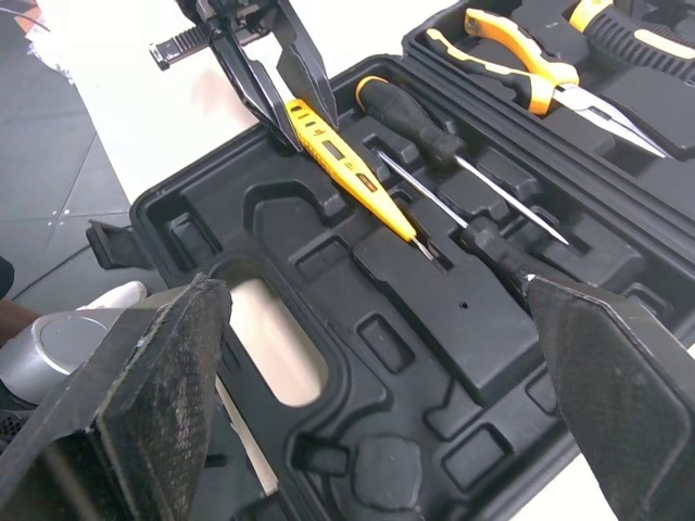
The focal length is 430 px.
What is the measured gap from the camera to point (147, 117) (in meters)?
0.333

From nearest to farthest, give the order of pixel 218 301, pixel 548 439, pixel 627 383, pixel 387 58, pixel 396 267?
pixel 627 383, pixel 218 301, pixel 548 439, pixel 396 267, pixel 387 58

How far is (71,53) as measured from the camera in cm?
39.6

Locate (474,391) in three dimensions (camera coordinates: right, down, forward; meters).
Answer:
(0.052, 0.055, 0.175)

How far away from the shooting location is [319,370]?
20.6 cm

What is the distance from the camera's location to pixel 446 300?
0.196 metres

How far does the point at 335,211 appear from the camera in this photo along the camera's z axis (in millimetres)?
231

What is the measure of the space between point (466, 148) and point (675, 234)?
107 mm

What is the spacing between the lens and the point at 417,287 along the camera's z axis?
201mm

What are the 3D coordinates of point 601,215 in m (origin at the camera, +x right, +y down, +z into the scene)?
(0.120, -0.020, 0.201)

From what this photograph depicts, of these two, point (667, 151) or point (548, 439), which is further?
point (667, 151)

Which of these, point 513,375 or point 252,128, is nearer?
point 513,375

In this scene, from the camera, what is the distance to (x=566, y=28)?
0.886ft

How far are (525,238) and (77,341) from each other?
33.3 cm

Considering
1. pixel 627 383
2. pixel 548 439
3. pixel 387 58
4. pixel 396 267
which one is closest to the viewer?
pixel 627 383

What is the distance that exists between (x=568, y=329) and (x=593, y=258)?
0.441 feet

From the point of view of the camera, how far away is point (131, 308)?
7.3 centimetres

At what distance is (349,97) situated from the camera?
0.902 ft

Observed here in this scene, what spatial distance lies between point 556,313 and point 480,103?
0.191 m

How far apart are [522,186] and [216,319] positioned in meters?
0.180

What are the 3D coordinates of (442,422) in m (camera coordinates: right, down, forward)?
(0.039, 0.068, 0.176)

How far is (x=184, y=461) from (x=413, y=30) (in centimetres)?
28.9

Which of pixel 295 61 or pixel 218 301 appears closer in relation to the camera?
pixel 218 301
